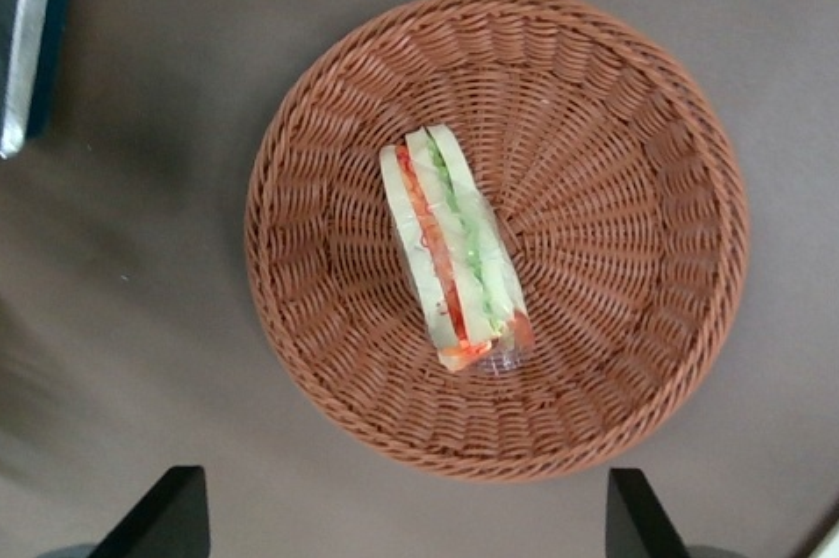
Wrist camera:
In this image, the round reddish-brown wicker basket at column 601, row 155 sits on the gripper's right.
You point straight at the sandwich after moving 0.014 m right and 0.013 m up.
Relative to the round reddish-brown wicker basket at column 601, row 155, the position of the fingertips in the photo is lower.
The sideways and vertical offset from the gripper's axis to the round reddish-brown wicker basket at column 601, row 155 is 0.098 m right and 0.073 m up.
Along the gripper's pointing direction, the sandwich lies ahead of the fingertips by 0.190 m.
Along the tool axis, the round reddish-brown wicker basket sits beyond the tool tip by 0.269 m.
